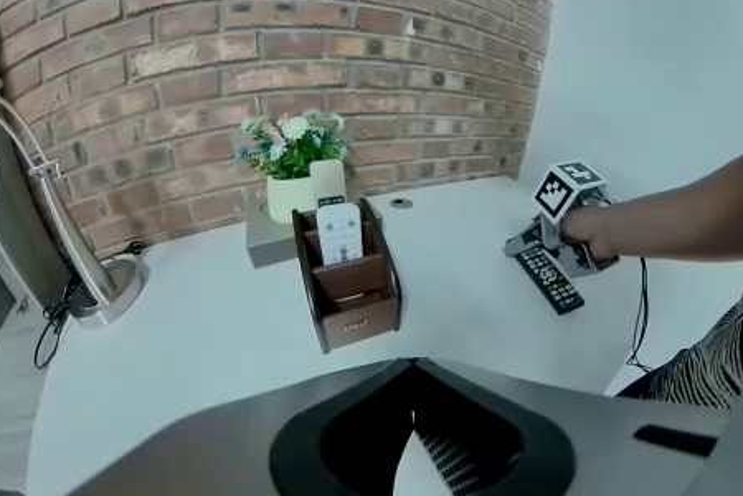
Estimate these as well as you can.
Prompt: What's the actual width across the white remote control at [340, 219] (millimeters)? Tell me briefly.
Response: The white remote control at [340, 219] is roughly 48 millimeters across.

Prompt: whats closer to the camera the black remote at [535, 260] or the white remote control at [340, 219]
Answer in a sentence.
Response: Of the white remote control at [340, 219] and the black remote at [535, 260], the one nearer the lens is the white remote control.

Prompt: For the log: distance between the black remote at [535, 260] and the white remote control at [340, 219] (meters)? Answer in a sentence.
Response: The distance of the black remote at [535, 260] from the white remote control at [340, 219] is about 0.348 meters.

